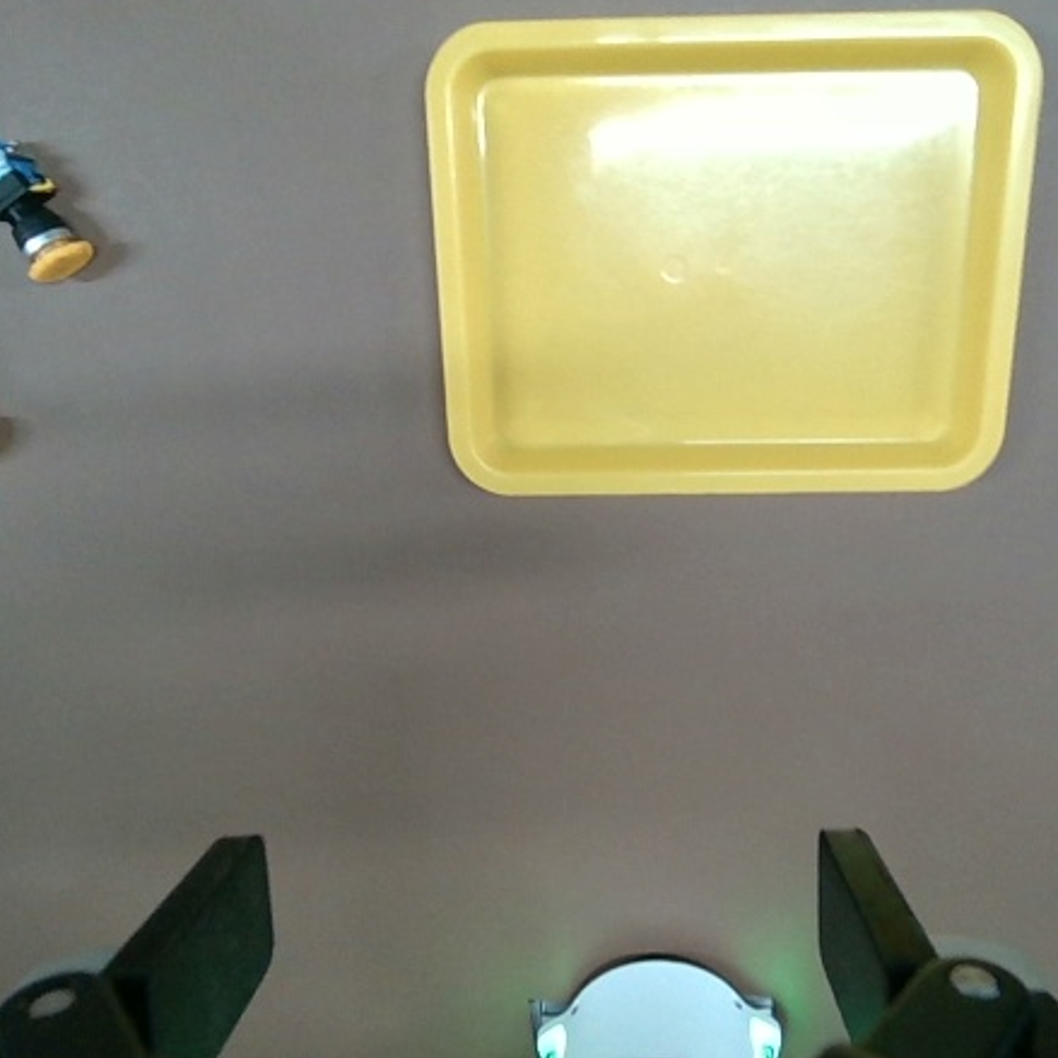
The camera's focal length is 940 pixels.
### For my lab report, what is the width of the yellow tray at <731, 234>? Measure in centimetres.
Roughly 33.5 centimetres.

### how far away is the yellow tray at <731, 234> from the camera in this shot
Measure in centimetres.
The yellow tray at <731, 234> sits about 55.1 centimetres away.

